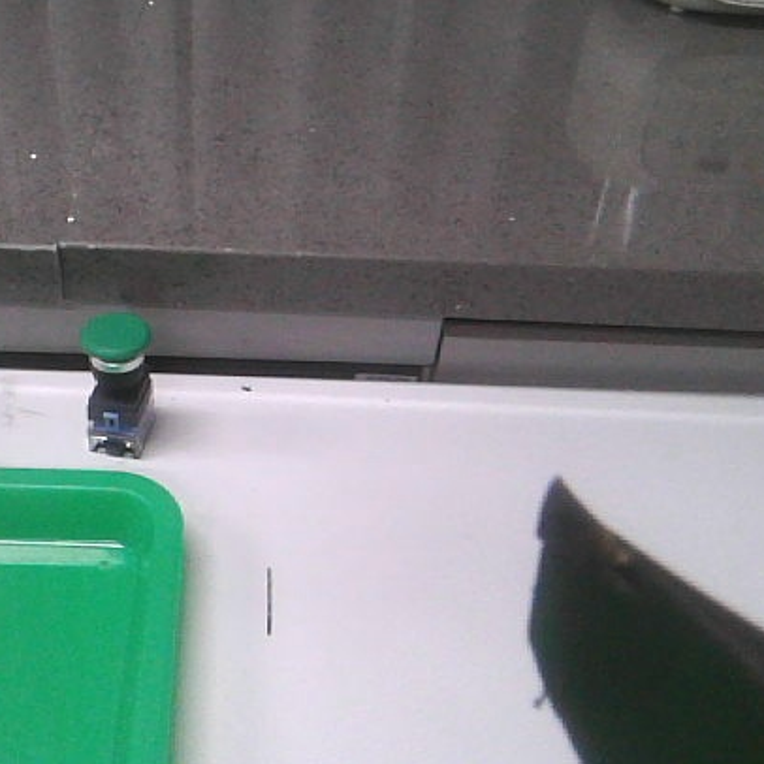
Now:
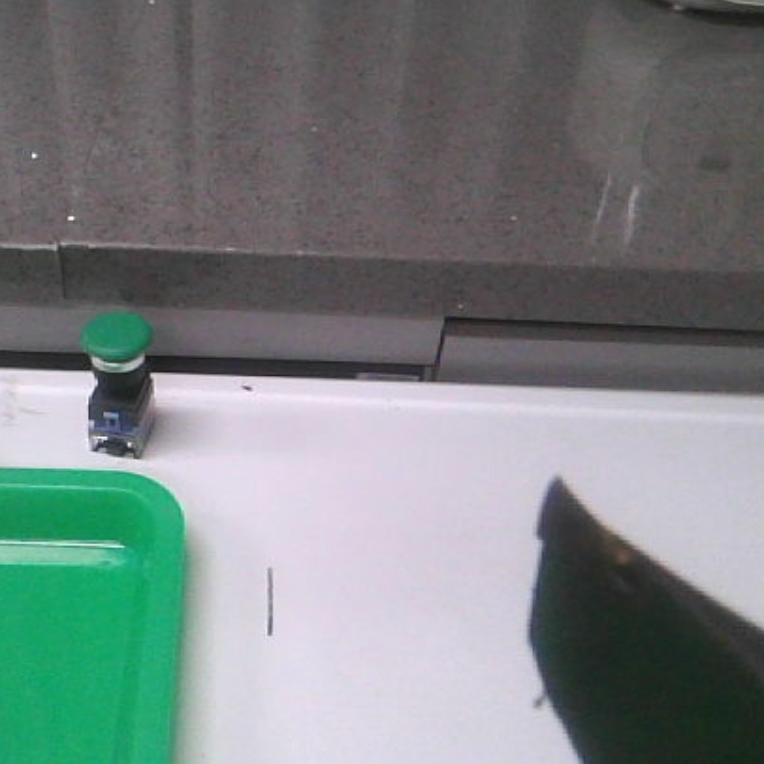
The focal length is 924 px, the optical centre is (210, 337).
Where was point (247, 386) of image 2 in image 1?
[246, 387]
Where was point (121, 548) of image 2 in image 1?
[120, 548]
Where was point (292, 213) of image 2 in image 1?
[291, 214]
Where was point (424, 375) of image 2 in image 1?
[422, 375]
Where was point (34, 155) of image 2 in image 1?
[34, 156]
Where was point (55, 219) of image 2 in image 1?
[54, 220]
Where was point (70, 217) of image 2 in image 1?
[69, 218]
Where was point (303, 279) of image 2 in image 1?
[302, 280]
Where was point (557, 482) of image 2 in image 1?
[558, 483]
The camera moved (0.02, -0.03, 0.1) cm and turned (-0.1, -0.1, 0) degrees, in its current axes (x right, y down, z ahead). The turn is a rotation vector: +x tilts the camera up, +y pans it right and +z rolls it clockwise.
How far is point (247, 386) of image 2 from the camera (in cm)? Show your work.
Match in image 1: (246, 387)
Lens distortion: small
Corrected for the turn = (246, 387) rotated by (0.1, 0.1, 0) degrees = (248, 385)
Disparity in x = 248 - 247 = 1 px, too small to triangulate
Depth by eye ≈ 57.3 cm
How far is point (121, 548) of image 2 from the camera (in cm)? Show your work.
Match in image 1: (120, 548)
Lens distortion: small
Corrected for the turn = (120, 548) rotated by (0.1, 0.1, 0) degrees = (122, 546)
Disparity in y = 546 - 548 = -2 px, too small to triangulate
Depth by eye ≈ 46.3 cm
